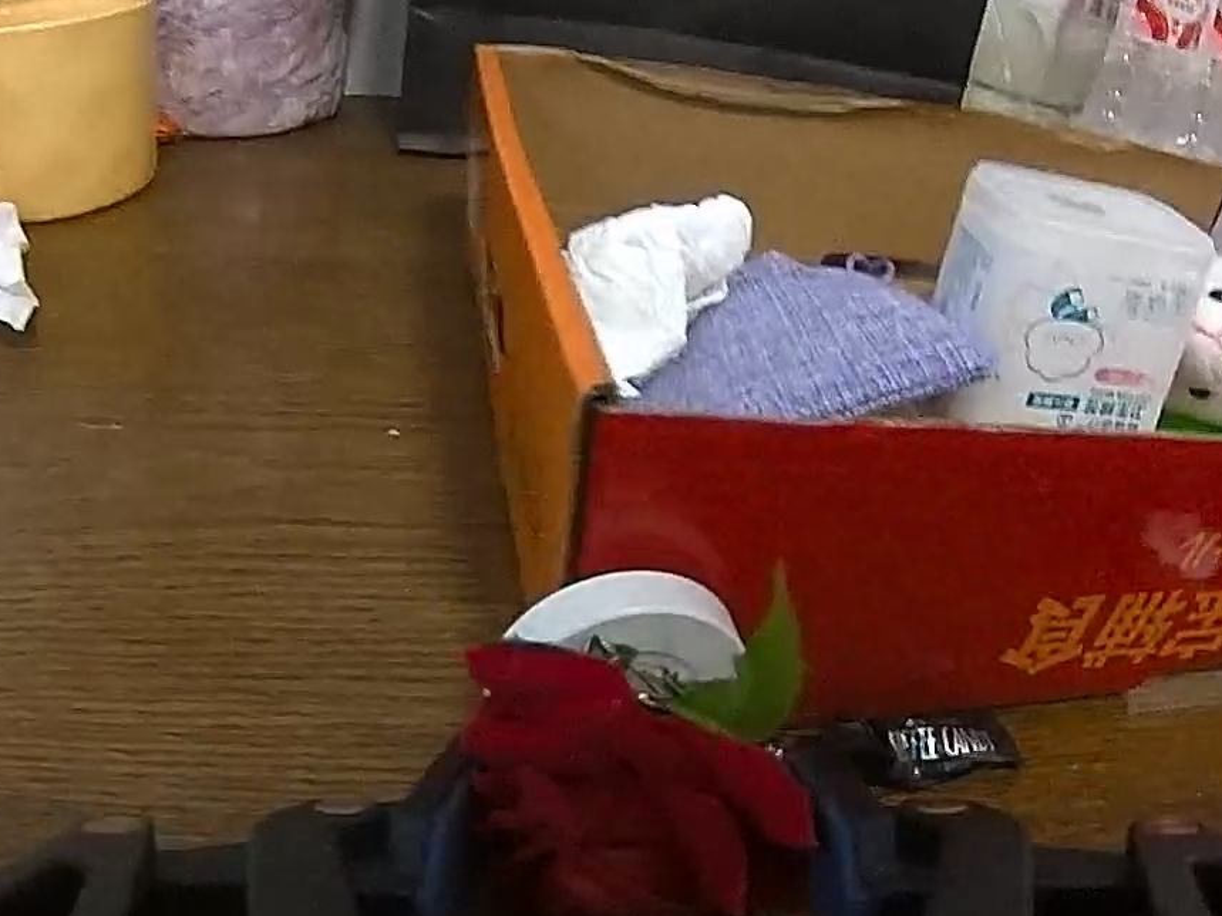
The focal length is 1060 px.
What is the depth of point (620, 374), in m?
0.25
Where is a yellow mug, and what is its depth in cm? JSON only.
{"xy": [29, 105], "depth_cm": 31.5}
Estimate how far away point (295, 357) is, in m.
0.29
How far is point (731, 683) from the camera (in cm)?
15.1
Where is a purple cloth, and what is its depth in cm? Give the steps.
Pixel: (795, 337)
Edge pixels: (690, 330), (985, 347)
Span in pixels = √((985 - 690)² + (347 - 330)²) = 295 px
Real span ≈ 7.3 cm
Distance = focal length × real span / span in pixels = 1060 × 7.3 / 295 = 26.2 cm
